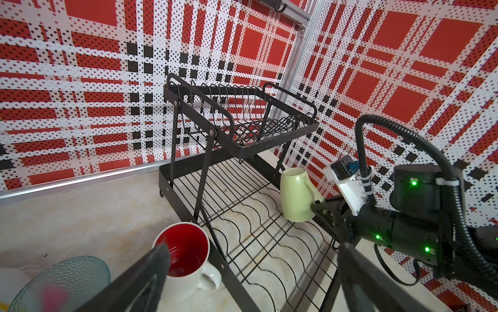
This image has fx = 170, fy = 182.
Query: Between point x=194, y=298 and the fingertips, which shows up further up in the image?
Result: The fingertips.
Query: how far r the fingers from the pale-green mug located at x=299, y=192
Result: 13.0 in.
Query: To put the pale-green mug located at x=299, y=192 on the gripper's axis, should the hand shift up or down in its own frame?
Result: Down.
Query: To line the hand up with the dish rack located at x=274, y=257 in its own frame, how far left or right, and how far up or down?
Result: Right by 1.9 in; down by 10.6 in.
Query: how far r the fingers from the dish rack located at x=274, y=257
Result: 13.0 in.
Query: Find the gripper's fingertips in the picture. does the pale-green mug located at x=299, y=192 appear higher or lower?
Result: Higher.
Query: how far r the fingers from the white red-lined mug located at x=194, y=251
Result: 10.7 in.
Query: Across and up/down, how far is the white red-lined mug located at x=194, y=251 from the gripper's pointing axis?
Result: Left by 4.1 in; down by 8.1 in.
